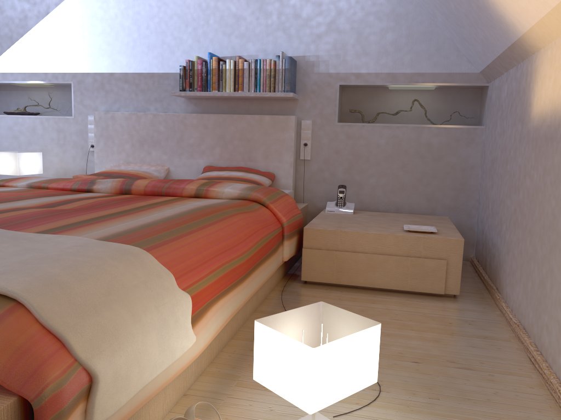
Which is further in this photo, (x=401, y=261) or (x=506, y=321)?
(x=401, y=261)

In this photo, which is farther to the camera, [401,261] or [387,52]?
[387,52]

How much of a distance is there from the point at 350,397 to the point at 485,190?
2.07 m

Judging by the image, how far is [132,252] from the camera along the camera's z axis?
1343 mm

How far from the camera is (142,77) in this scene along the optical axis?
386 cm

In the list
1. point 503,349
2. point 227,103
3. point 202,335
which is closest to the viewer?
point 202,335

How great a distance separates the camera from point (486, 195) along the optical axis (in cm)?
311

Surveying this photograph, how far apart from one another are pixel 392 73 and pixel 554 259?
2.03m

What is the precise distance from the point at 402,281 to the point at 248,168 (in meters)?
1.47

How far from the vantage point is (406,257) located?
8.60ft

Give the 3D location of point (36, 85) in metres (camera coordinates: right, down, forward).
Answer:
(-2.11, -1.08, 4.20)

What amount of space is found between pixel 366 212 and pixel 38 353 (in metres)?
2.77

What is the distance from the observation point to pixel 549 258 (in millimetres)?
1802

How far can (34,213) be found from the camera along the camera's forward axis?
1.89 m

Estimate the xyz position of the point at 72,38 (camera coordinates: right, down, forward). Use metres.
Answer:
(-1.70, -1.40, 3.96)

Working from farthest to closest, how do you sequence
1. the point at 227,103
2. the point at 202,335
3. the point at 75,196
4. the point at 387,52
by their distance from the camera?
the point at 227,103 > the point at 387,52 > the point at 75,196 > the point at 202,335

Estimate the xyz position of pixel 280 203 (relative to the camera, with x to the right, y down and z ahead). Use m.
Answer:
(0.00, -0.04, 2.68)

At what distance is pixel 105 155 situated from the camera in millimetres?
3907

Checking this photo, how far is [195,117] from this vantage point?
3.69 m

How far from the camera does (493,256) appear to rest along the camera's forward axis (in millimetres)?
2773

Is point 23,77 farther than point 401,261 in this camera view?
Yes

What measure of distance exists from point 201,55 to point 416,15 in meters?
1.59

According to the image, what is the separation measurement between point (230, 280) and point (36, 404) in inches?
36.8
